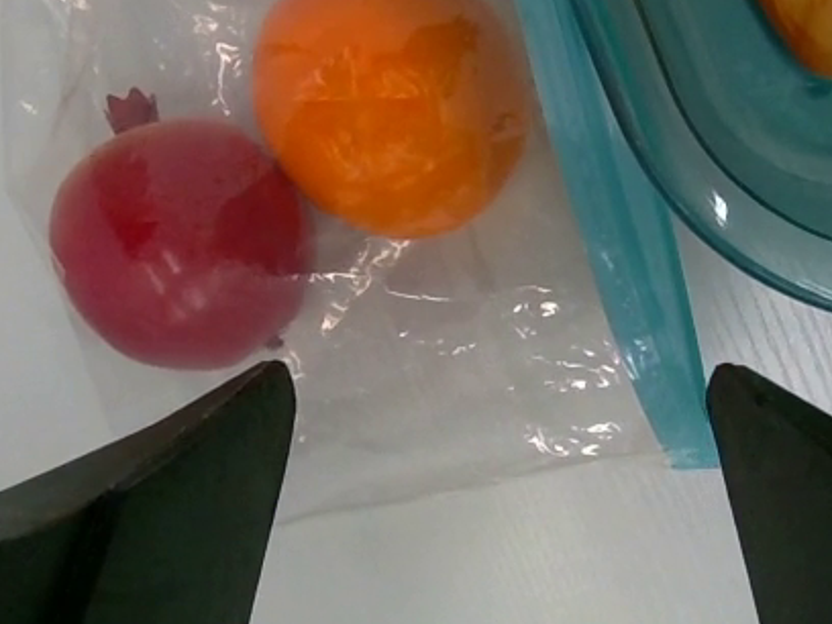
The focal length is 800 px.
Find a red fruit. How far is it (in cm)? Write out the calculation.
Position in the image: (178, 239)
Endpoints: (111, 141), (255, 349)
Apparent span = √((255 − 111)² + (349 − 141)²) = 253 px
Actual span ≈ 7.1 cm
Depth = focal length × actual span / apparent span = 800 × 7.1 / 253 = 22.5 cm
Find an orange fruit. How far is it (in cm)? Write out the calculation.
Position in the image: (392, 96)
Endpoints: (283, 169), (497, 26)
Apparent span = √((497 − 283)² + (169 − 26)²) = 257 px
Actual span ≈ 7.3 cm
Depth = focal length × actual span / apparent span = 800 × 7.3 / 257 = 22.7 cm
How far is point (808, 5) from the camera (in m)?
0.221
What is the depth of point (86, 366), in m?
0.304
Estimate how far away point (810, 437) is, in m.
0.107
